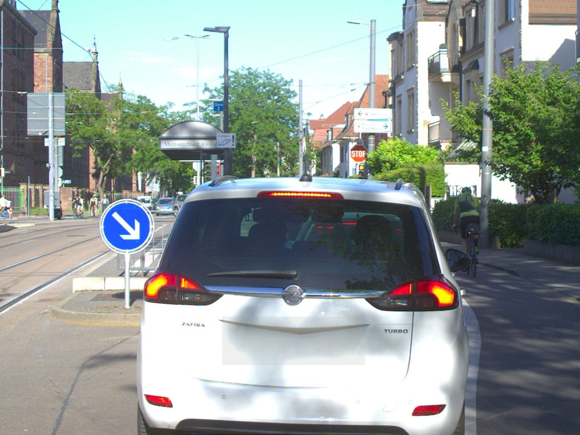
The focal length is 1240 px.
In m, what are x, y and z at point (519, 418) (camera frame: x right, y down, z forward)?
(1.65, 1.44, 8.92)

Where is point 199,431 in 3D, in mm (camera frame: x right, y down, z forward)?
(-462, 1079, 6313)

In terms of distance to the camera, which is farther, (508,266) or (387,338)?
(508,266)

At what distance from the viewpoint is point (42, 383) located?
33.1 ft

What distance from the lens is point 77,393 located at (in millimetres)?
9578

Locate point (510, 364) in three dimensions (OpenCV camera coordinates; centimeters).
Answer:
(210, 139, 1182)

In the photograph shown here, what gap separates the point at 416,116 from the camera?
71492 mm

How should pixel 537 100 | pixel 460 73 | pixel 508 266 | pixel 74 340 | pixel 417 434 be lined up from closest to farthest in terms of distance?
1. pixel 417 434
2. pixel 74 340
3. pixel 508 266
4. pixel 537 100
5. pixel 460 73

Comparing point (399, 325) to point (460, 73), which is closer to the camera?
point (399, 325)

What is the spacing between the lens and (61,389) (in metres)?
9.82

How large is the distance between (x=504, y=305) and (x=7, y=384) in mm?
9650

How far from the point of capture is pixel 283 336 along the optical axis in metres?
6.37

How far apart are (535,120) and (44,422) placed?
1081 inches

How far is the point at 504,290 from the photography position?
21.0 metres

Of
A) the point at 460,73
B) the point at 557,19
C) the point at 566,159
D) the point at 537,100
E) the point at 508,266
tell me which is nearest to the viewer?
the point at 508,266

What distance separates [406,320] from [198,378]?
1.10m

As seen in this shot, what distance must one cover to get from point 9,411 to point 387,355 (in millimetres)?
3667

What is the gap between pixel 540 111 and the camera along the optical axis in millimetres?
33244

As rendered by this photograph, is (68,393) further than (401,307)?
Yes

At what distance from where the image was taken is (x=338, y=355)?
646 cm

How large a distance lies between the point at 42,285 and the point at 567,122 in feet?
47.7

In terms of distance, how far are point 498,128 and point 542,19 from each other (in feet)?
54.1

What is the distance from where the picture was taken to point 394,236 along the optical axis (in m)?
6.45
